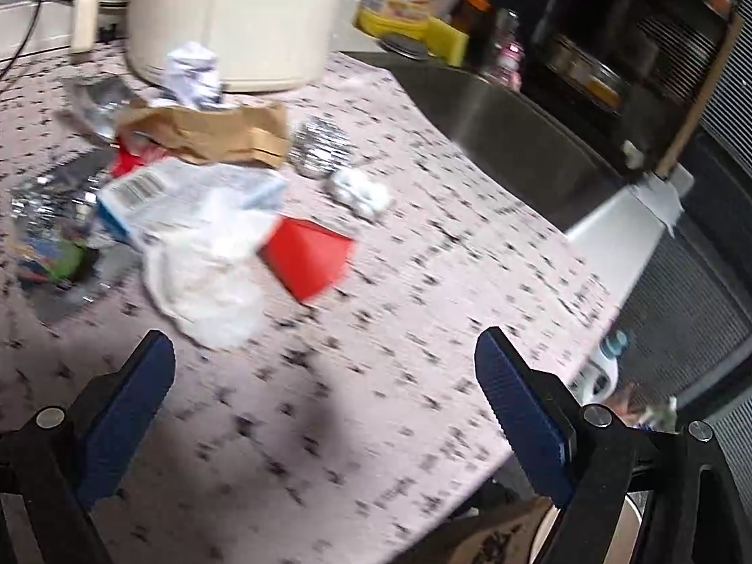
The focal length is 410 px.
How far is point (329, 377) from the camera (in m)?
0.19
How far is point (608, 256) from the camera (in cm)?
33.9
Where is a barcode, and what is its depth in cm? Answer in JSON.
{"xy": [135, 190], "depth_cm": 21.7}
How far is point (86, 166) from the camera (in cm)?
22.9
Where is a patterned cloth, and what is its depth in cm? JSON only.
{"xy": [302, 455], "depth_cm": 16.0}
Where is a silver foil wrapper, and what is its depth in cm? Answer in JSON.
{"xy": [320, 148], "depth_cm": 28.3}
